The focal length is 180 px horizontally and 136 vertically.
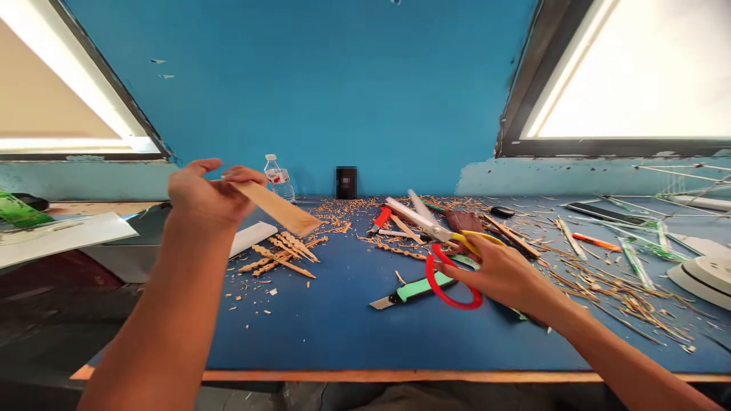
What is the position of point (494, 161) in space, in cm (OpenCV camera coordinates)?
(50.5, -22.4, 68.2)

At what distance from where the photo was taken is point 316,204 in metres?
0.669

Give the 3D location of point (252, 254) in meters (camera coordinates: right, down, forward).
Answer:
(-0.264, 0.155, 0.420)

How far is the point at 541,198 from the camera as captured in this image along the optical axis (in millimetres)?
759

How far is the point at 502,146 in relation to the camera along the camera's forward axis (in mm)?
638

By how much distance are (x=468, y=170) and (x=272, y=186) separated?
74.9 centimetres

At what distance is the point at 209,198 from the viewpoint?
0.636 ft

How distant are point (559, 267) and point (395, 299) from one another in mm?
391

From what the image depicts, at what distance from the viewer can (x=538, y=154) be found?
0.673m

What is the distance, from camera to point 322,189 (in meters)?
0.742

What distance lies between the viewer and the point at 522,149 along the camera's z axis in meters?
0.656

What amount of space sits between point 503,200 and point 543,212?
0.426ft

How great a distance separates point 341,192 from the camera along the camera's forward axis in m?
0.695

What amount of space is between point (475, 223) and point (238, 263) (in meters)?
0.631

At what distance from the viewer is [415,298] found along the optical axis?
0.311m

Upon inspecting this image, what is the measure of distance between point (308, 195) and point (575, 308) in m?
0.748

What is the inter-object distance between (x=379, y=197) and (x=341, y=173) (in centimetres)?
19.3

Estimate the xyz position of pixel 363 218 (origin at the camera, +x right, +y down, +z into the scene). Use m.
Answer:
(0.000, 0.053, 0.566)
